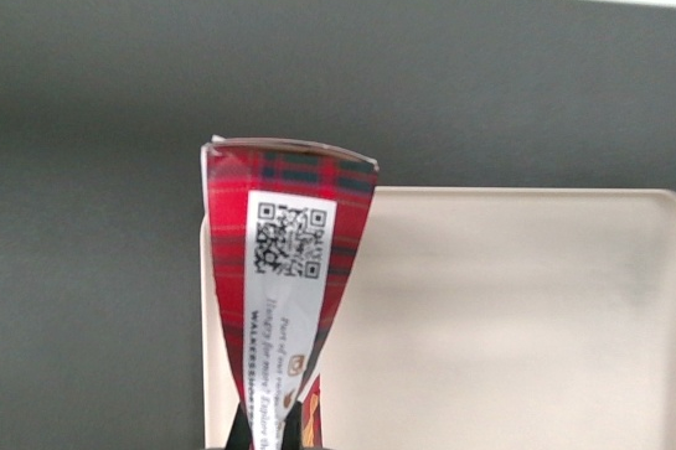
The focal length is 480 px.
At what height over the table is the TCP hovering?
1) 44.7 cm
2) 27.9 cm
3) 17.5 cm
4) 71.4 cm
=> 3
